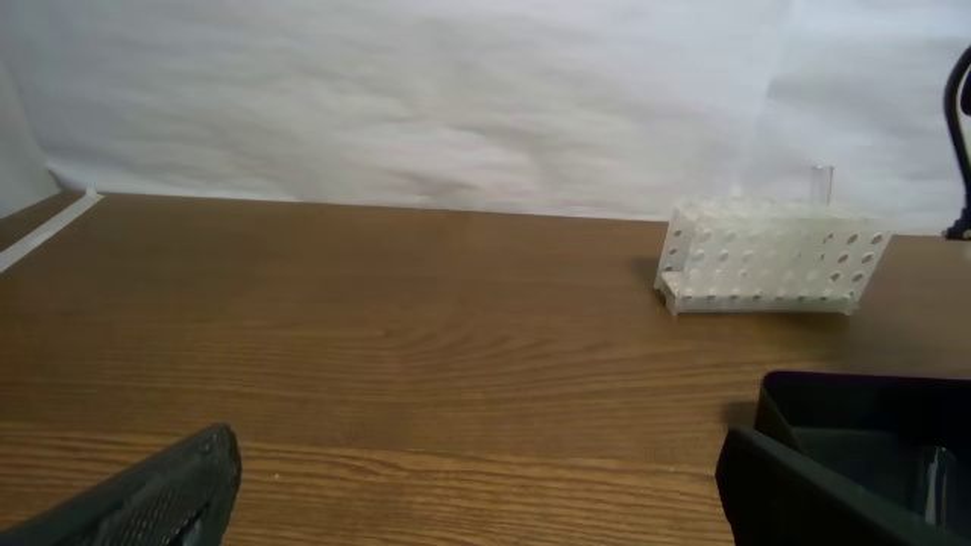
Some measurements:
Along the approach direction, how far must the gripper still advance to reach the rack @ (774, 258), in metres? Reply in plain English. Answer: Depth-wise, along the approach, the rack @ (774, 258) lies in front of the fingers by 0.342 metres.
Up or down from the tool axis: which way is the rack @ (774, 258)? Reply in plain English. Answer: To aim directly at the rack @ (774, 258), the end effector must shift, in its own frame, down.
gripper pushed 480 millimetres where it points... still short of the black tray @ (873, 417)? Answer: No.
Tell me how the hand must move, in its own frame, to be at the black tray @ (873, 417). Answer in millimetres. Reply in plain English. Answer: Using the gripper's own axes, the move from the fingertips to the black tray @ (873, 417) is 258 millimetres right, 161 millimetres down and 198 millimetres forward.
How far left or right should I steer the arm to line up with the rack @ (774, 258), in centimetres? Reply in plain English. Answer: Centering the tool tip on the rack @ (774, 258) calls for a sideways translation of 24.5 centimetres right.
